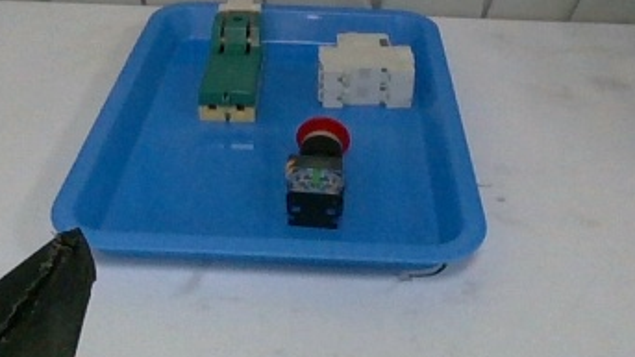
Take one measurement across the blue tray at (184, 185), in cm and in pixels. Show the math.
True size ≈ 26.3 cm
Opposite edges: (95, 124), (468, 147)
Apparent size = sqrt((468 - 95)^2 + (147 - 124)^2) = 374 px
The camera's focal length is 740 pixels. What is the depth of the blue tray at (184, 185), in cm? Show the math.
Depth = focal length * true size / apparent size = 740 * 26.3 / 374 = 52.0 cm
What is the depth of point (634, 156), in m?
0.56
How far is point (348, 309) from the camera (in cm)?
42.9
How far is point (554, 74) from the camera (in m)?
0.66
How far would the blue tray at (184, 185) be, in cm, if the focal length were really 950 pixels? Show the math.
Depth = focal length * true size / apparent size = 950 * 26.3 / 374 = 66.8 cm
